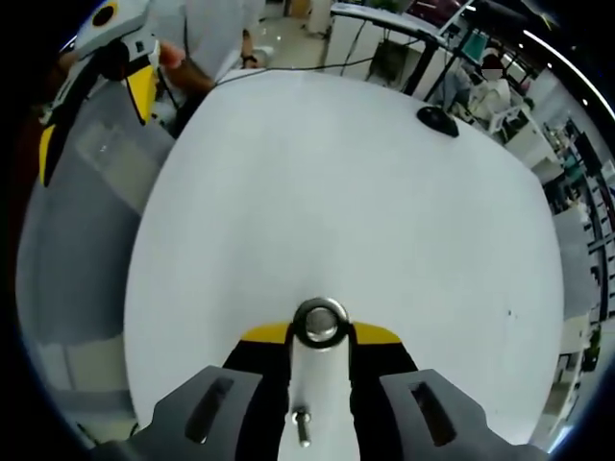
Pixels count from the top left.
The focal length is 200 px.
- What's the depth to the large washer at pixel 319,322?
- 11.7 cm
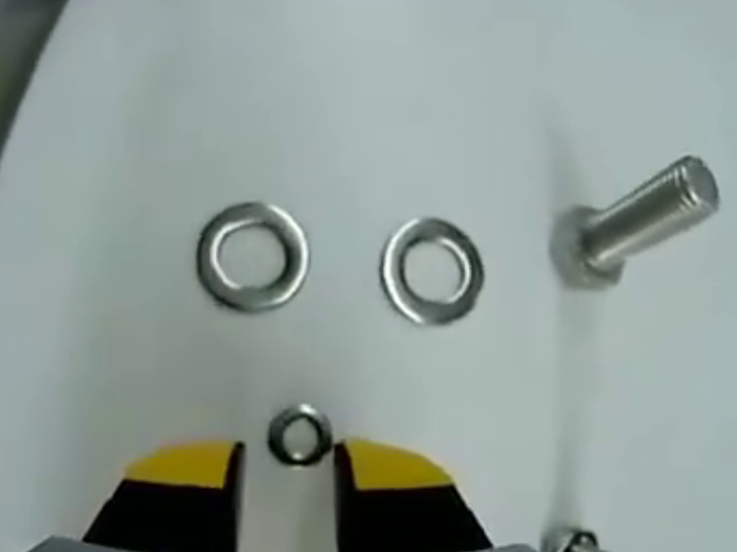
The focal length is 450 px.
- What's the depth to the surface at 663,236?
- 12.0 cm
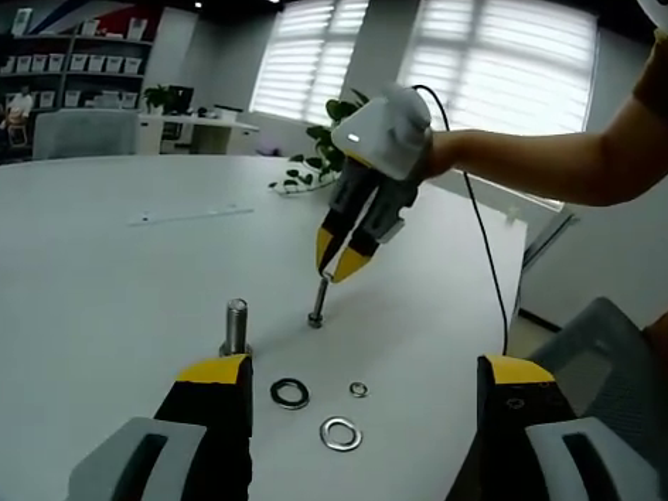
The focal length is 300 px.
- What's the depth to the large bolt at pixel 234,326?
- 24.5 cm
